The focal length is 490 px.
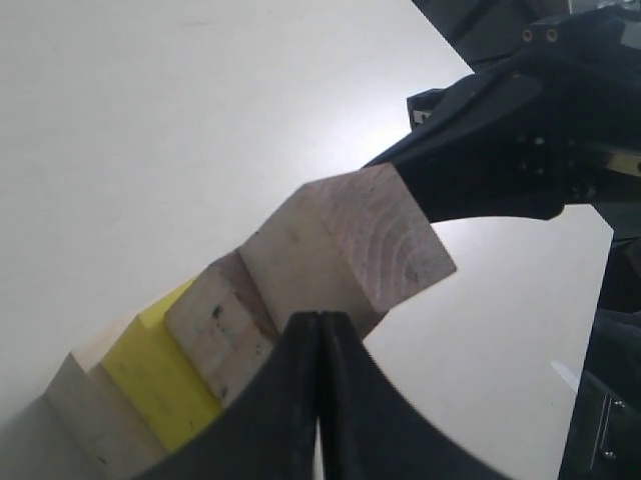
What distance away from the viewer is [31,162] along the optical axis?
330 mm

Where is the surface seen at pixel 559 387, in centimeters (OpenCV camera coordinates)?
(25.5, 18.0, 52.7)

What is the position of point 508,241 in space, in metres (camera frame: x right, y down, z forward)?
(0.236, 0.030, 0.616)

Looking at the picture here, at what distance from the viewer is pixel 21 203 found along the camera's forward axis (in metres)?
0.313

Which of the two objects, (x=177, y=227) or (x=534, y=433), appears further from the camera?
(x=534, y=433)

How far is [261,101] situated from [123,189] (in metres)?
0.184

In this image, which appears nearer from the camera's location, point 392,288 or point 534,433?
point 392,288

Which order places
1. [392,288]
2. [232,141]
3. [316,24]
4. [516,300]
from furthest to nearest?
[316,24] → [516,300] → [232,141] → [392,288]

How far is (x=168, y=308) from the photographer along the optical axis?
18.5cm

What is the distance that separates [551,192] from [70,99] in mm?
337

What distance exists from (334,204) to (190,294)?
0.210ft

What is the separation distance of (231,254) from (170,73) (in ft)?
1.101

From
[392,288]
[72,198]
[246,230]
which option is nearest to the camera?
[392,288]

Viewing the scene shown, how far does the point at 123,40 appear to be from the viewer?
0.428 m

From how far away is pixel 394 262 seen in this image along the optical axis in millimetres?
130

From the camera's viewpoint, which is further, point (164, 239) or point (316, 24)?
point (316, 24)

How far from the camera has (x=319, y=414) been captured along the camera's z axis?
0.103 meters

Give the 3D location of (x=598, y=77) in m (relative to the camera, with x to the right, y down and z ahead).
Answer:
(0.093, -0.047, 0.166)

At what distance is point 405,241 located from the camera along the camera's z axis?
0.136 m

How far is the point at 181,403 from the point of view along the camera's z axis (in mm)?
186

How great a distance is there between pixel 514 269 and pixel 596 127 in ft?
1.495

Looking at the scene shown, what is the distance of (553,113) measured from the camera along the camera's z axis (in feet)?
0.569

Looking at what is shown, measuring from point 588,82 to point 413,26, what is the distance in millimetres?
659
